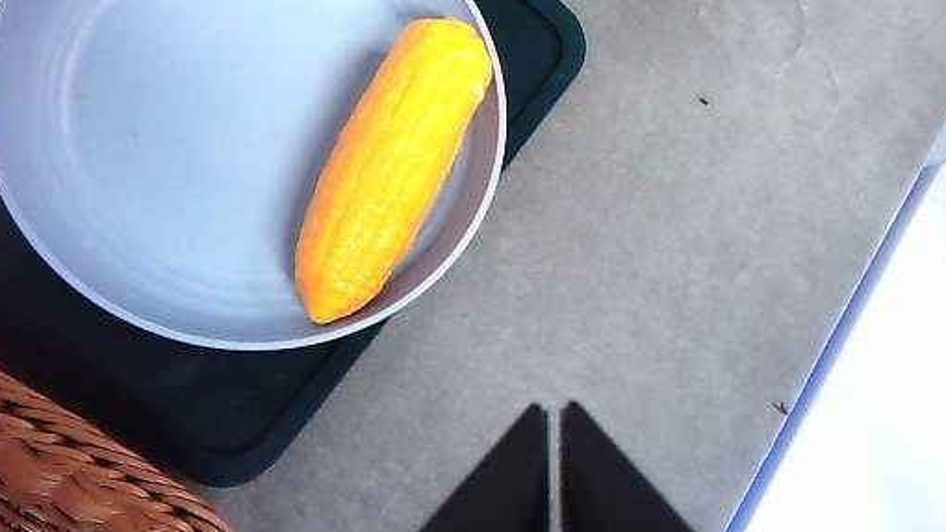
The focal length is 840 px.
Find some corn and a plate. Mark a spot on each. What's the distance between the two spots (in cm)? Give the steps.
Corn: at (394, 167), depth ≈ 34.0 cm
Plate: at (153, 75), depth ≈ 36.1 cm
Difference in the image plane ≈ 11.4 cm
Depth difference = 36.1 − 34.0 = 2.1 cm
Straight-line distance = √(difference in the image plane² + depth difference²) = √(11.4² + 2.1²) = 11.6 cm
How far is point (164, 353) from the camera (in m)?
0.34
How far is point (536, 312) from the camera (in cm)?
40.1
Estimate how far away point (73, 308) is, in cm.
33.7
